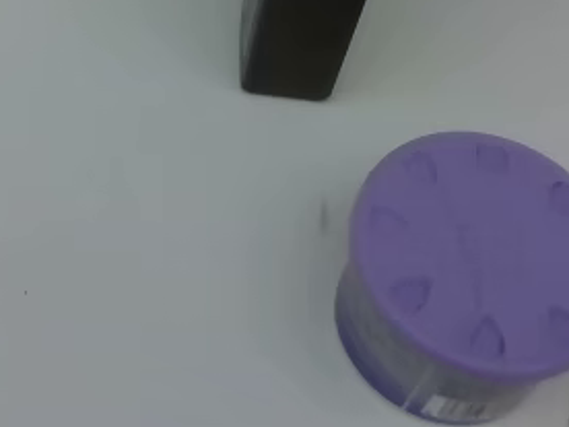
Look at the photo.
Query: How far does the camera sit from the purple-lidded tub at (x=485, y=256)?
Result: Approx. 35.0 cm
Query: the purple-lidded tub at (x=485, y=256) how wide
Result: Approx. 8.4 cm
